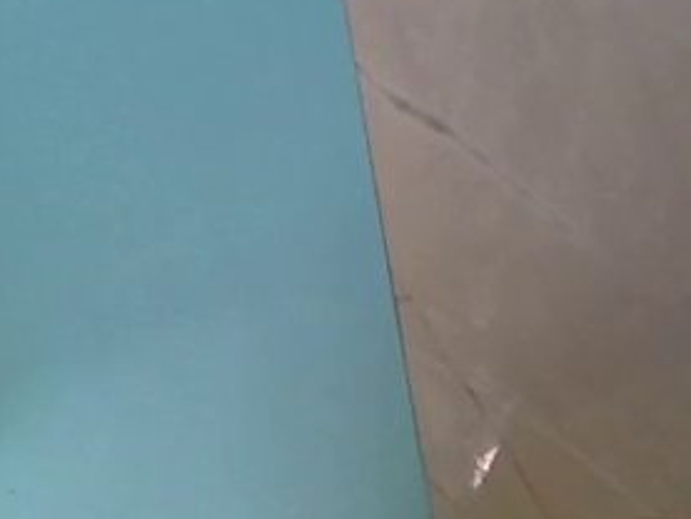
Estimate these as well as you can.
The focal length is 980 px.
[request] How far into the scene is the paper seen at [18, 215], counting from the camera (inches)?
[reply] Approximately 3.4 inches.
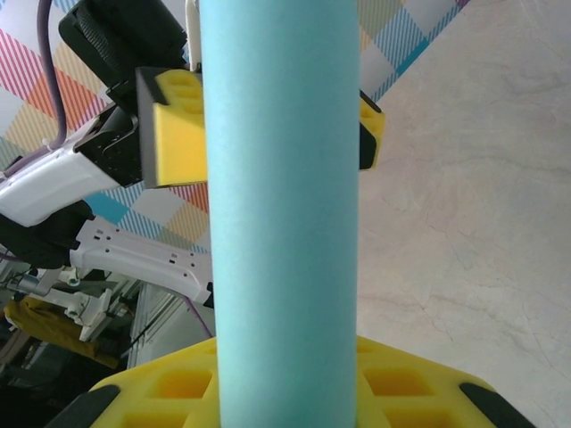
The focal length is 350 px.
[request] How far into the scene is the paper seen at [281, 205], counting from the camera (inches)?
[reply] Approximately 1.9 inches.
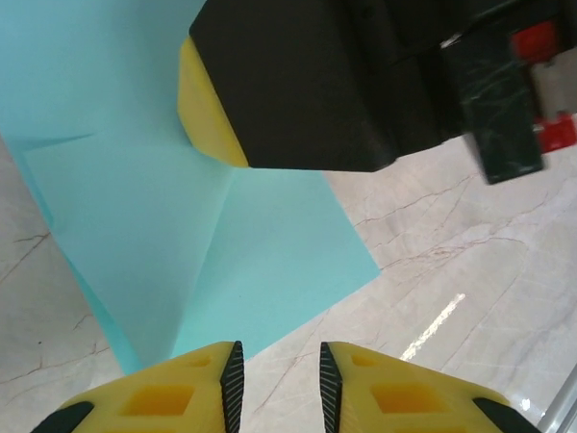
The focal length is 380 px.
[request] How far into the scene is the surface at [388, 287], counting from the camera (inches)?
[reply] Approximately 6.9 inches.
